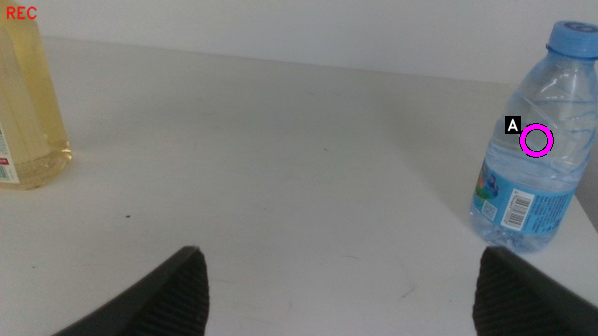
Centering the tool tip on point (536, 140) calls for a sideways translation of 0.134 m right.
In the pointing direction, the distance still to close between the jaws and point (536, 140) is 0.184 m.
